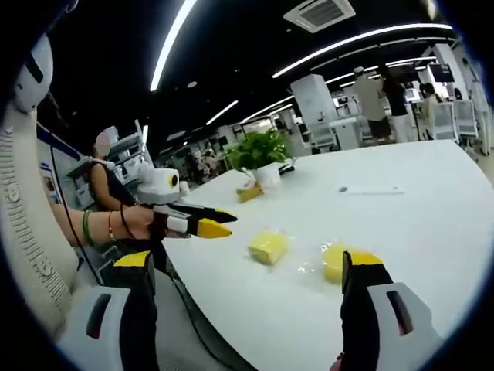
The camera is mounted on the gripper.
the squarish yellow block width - 10 cm
